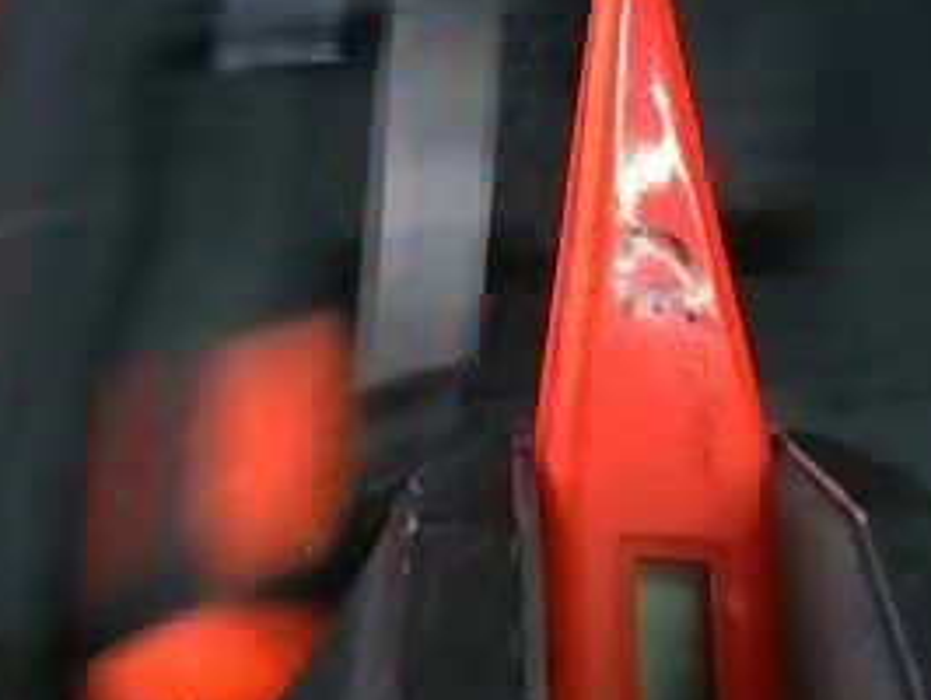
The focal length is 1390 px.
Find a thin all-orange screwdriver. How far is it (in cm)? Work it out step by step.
Pixel: (642, 586)
Edges: (544, 506), (772, 502)
Apparent span = √((772 − 544)² + (506 − 502)²) = 228 px
Actual span ≈ 1.5 cm
Distance = focal length × actual span ÷ apparent span = 1390 × 1.5 ÷ 228 = 9.1 cm
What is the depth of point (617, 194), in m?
0.098
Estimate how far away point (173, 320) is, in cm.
16.1
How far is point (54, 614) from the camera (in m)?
0.143
